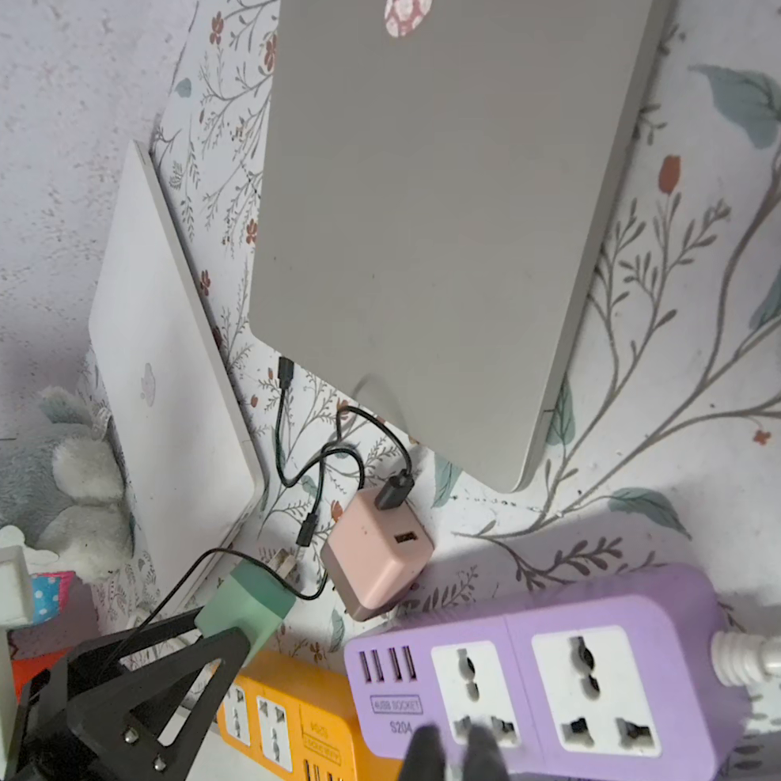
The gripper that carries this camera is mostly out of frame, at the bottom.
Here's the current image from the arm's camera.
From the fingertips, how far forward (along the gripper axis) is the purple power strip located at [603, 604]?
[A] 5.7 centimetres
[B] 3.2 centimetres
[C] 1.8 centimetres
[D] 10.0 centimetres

[A]

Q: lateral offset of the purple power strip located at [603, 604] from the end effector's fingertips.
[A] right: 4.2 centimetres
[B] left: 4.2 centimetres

[A]

